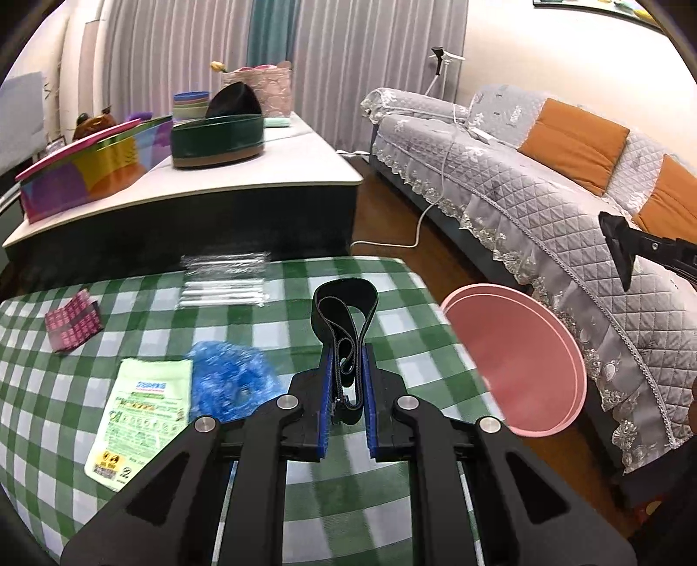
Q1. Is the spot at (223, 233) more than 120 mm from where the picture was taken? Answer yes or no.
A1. Yes.

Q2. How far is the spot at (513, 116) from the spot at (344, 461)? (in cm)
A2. 176.1

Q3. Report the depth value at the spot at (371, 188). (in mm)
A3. 1415

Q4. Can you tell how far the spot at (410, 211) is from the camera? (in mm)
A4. 1222

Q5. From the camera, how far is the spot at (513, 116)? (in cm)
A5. 112.4

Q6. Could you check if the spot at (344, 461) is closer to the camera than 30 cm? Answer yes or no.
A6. Yes.

